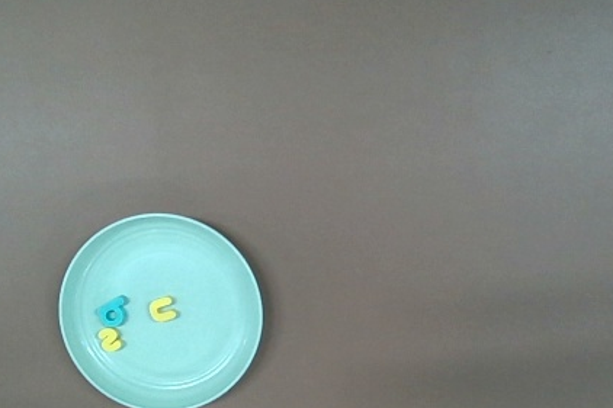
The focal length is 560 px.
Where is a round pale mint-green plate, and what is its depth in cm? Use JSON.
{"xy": [173, 365], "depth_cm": 57.5}
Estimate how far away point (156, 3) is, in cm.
52.1
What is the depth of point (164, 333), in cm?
57.0
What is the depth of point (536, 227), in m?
0.547
